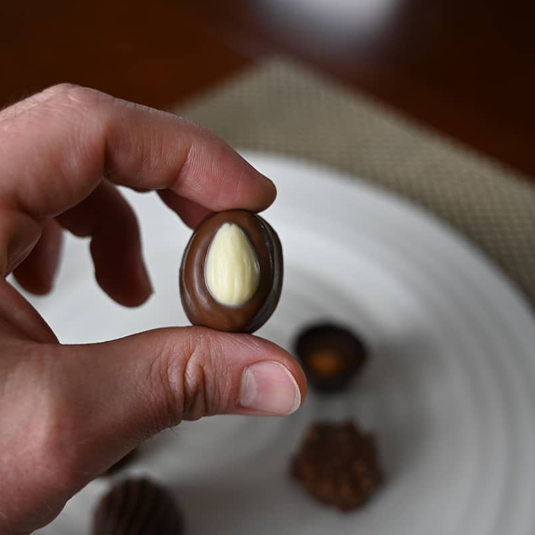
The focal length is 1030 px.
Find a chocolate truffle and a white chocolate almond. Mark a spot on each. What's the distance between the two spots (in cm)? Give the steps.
Chocolate truffle: pixel (231, 273), depth ≈ 24.4 cm
White chocolate almond: pixel (231, 266), depth ≈ 24.4 cm
Gap in the image plane ≈ 0.2 cm
Depth gap = 24.4 − 24.4 = 0.0 cm
Straight-line distance = √(gap in the image plane² + depth gap²) = √(0.2² + 0.0²) = 0.2 cm
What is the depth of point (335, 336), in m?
0.330
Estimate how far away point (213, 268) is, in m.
0.247
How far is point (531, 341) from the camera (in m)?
0.325
